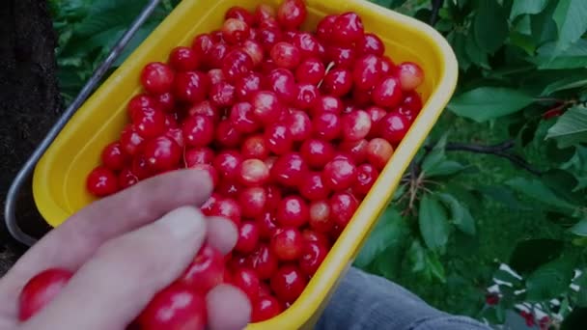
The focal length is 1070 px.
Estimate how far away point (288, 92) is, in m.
0.540
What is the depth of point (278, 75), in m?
0.539
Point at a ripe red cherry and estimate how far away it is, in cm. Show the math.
Pixel: (41, 290)
Endpoints: (18, 313), (66, 269)
Span in the image = sqrt((66 - 18)^2 + (313 - 269)^2) = 65 px
Actual span: about 2.2 cm
Distance from the camera = focal length * actual span / span in the image = 1070 * 2.2 / 65 = 36.2 cm
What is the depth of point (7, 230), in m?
0.490
